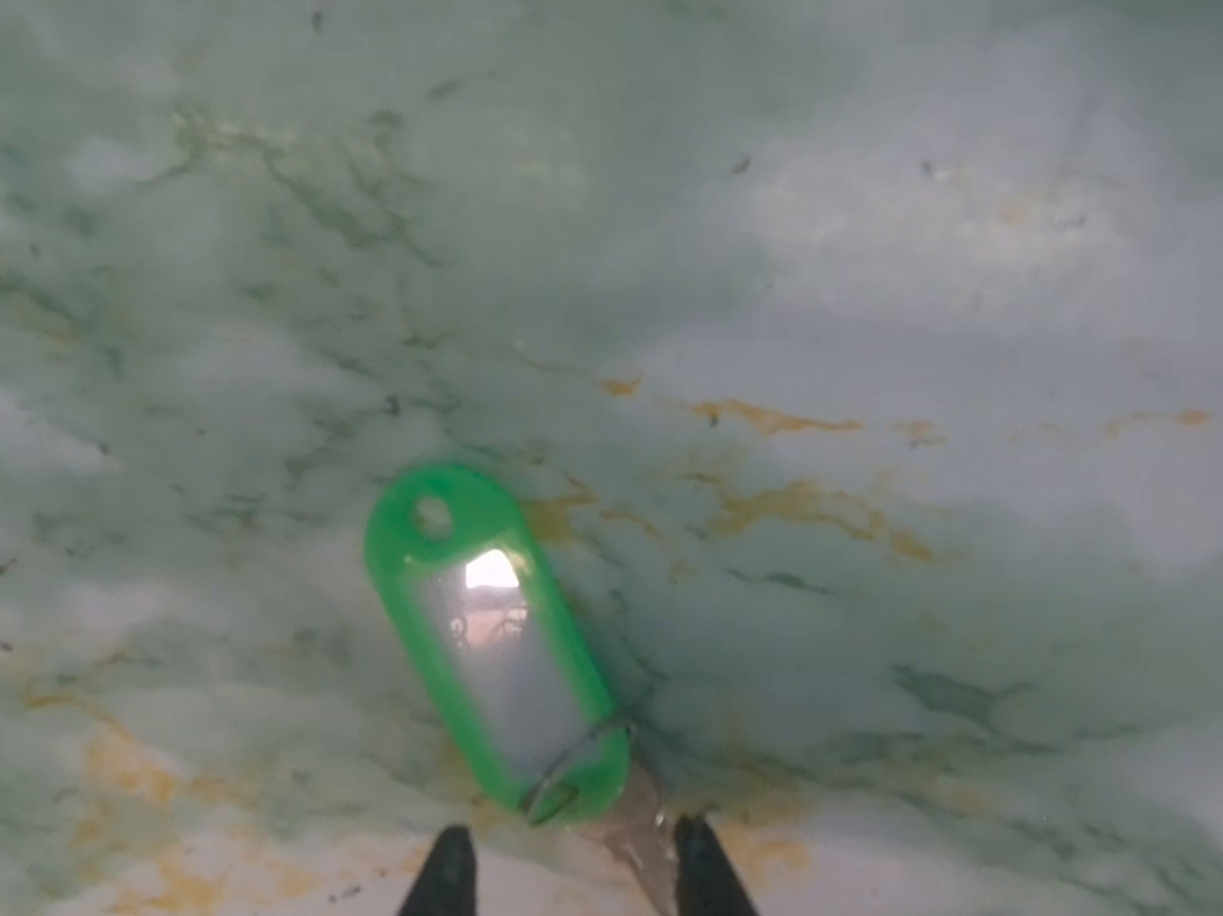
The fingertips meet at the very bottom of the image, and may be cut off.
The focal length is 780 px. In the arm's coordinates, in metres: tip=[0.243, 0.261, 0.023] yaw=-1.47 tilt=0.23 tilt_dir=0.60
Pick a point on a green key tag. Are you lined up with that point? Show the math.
Green key tag: pixel (457, 565)
Going straight down, the gripper lands at: (564, 821)
Offset right in the picture ~ -0.014 m
Offset up in the picture ~ 0.033 m
Picture right, in the arm's axes = (cos(yaw), sin(yaw)) = (cos(-1.47), sin(-1.47)) = (0.101, -0.995)
Picture up, in the arm's axes = (-sin(yaw), cos(yaw)) = (0.995, 0.101)
Move = offset right * picture right + offset up * picture up = -0.014 * (0.101, -0.995) + 0.033 * (0.995, 0.101) = (0.031, 0.017) m
Target = tip + move = (0.243, 0.261) + (0.031, 0.017) = (0.274, 0.278) m
Length of the move = sqrt(0.031**2 + 0.017**2) = 0.035 m
Lined up (within 0.02 m)? 0.035 >= 0.02, so no
